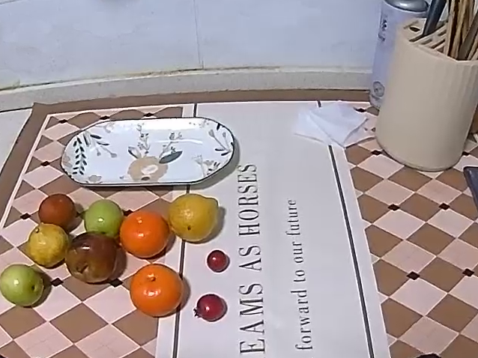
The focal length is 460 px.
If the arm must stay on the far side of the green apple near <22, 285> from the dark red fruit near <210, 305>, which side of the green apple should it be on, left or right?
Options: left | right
left

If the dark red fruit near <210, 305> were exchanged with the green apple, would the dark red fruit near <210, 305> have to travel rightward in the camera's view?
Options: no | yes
no

